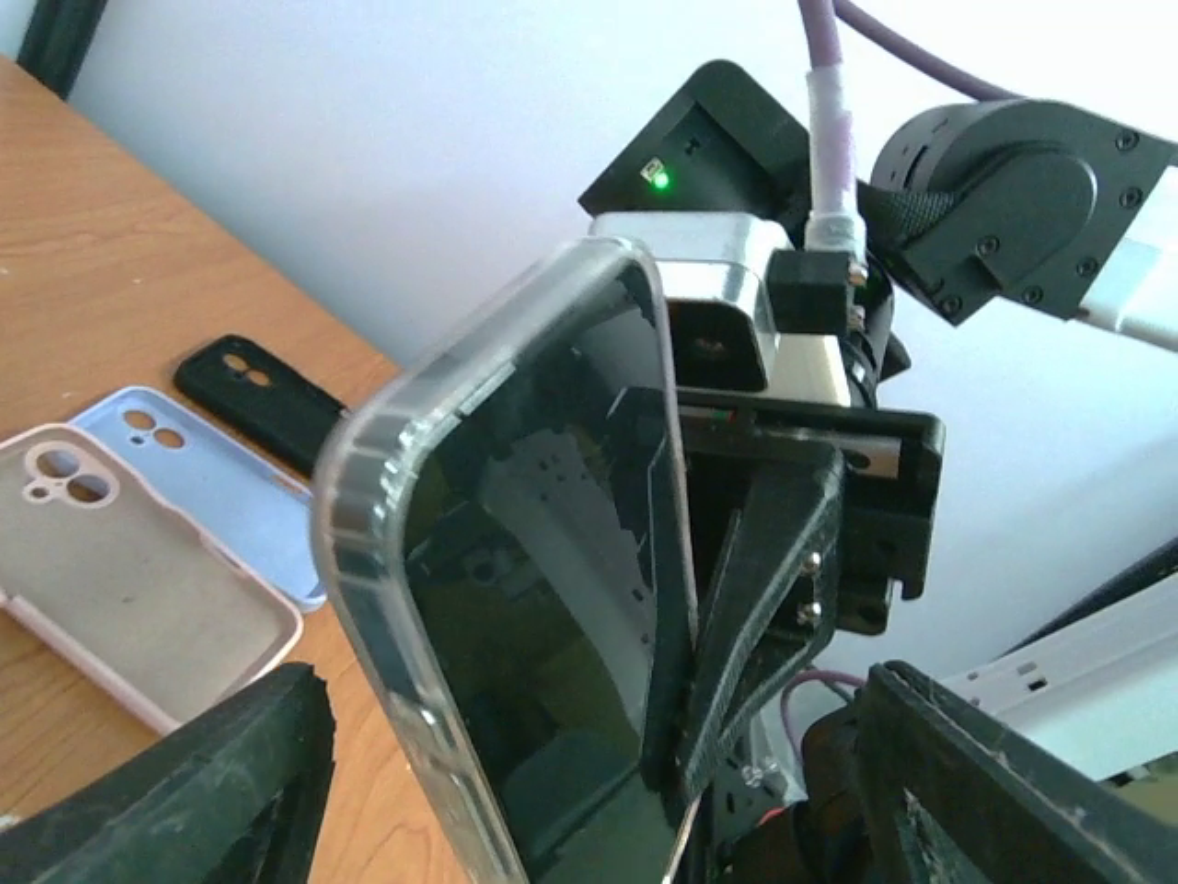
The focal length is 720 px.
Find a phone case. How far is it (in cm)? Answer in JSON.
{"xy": [113, 575], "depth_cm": 31.0}
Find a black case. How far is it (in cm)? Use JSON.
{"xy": [234, 378], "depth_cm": 45.8}
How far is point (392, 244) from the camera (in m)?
0.626
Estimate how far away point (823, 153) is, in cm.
16.2
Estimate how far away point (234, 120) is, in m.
0.604
